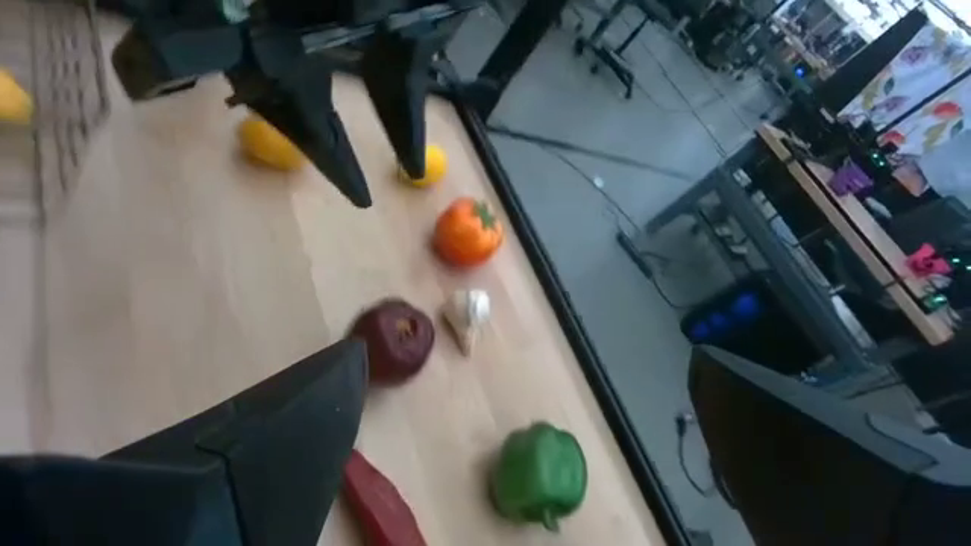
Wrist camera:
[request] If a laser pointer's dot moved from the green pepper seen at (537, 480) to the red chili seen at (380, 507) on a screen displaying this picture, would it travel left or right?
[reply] Left.
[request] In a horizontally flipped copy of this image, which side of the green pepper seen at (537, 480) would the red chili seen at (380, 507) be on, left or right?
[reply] Right.
